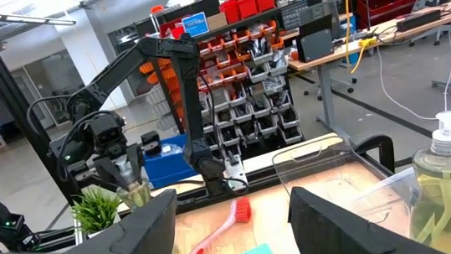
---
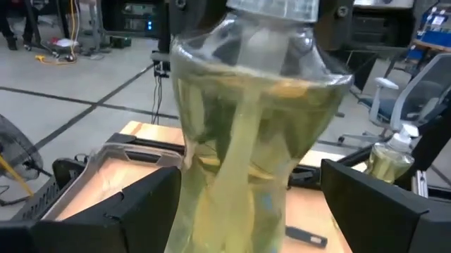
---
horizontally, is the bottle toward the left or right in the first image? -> Right
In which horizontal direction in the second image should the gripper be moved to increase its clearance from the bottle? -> Left
